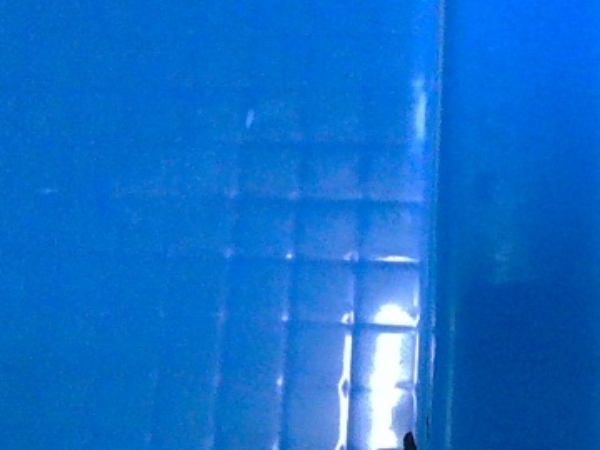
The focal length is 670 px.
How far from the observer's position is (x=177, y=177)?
238mm

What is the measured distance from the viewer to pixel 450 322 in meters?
0.06

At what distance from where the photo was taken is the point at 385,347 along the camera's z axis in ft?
0.69

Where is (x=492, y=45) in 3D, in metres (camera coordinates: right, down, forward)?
(0.019, -0.018, 0.068)

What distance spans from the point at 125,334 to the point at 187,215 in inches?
1.75

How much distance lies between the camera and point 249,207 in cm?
23.1

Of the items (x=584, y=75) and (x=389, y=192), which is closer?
(x=584, y=75)

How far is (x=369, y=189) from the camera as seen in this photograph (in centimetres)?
22.5

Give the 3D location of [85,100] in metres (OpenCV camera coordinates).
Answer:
(-0.074, -0.043, 0.252)

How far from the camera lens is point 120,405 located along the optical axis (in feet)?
0.71

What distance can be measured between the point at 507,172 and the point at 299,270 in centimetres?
16.0

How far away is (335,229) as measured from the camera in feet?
0.73

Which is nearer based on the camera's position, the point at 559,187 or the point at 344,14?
the point at 559,187

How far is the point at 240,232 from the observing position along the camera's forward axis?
229 mm

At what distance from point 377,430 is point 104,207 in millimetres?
120

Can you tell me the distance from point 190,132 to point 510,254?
7.54 inches

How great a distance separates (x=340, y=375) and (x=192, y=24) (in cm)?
13.5

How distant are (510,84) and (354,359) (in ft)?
0.50

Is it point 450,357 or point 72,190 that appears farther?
point 72,190

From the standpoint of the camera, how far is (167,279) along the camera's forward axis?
0.749ft

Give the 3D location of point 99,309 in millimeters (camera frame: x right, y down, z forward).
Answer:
(-66, 29, 229)
